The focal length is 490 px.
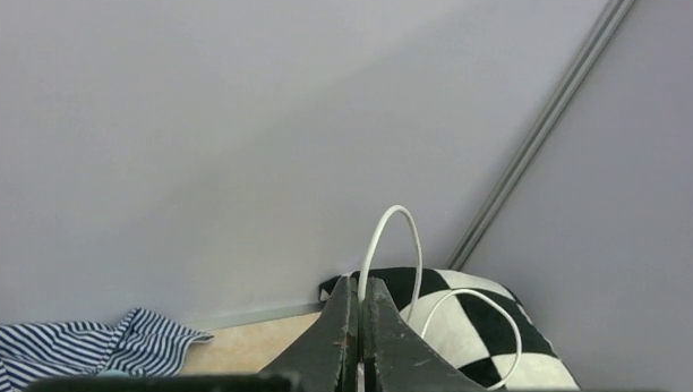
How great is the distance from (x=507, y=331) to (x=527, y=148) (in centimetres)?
41.0

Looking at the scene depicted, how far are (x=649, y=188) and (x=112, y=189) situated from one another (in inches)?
33.45

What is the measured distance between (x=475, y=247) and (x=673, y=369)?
46.6 cm

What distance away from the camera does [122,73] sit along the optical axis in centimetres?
55.9

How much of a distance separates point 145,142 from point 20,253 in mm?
218

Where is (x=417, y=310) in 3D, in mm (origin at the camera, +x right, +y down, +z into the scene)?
(122, 198, 829)

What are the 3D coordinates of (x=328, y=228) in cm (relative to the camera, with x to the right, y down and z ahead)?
(-3.1, 6.0, 89.4)

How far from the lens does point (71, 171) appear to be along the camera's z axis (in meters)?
0.600

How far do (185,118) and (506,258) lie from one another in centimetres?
75.1

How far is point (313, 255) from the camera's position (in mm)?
921

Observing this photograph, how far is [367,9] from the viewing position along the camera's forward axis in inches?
25.84

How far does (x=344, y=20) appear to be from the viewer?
2.138 ft

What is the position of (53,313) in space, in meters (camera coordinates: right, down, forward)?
(-0.426, 0.171, 0.713)

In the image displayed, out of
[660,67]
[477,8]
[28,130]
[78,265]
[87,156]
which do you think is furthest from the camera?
[660,67]

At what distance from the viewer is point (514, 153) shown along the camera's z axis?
1032 millimetres

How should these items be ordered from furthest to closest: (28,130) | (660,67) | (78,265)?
(660,67)
(78,265)
(28,130)

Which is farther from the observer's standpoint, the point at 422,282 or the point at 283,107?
the point at 422,282

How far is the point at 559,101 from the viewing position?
0.961 m

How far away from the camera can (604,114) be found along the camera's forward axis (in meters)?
0.897

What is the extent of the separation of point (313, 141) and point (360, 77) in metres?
0.118

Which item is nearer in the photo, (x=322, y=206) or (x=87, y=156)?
(x=87, y=156)

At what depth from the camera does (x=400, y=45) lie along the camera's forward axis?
0.719 meters
